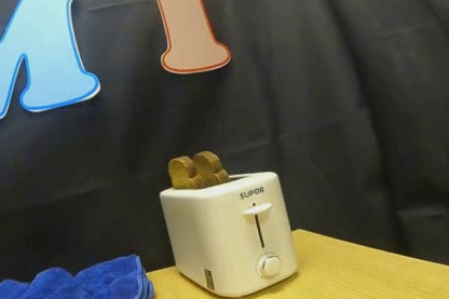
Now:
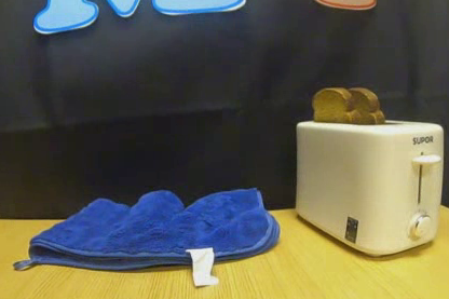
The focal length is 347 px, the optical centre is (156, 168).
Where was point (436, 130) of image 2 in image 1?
[269, 178]
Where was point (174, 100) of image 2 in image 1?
[51, 187]
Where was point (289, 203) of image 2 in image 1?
[170, 261]
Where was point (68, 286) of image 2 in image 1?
out of view
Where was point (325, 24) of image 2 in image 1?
[181, 92]
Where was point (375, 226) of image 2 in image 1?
[225, 273]
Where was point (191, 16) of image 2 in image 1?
[55, 110]
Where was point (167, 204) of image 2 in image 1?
[56, 279]
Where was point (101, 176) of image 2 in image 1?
[3, 260]
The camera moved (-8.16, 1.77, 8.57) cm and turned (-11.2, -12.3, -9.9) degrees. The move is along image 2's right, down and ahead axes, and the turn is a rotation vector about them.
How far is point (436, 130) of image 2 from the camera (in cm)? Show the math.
Match in image 1: (269, 178)
Lens distortion: too large to triangulate
Estimated depth ~ 28.5 cm
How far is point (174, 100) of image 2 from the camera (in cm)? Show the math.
Match in image 1: (51, 187)
Lens distortion: too large to triangulate
Estimated depth ~ 55.2 cm
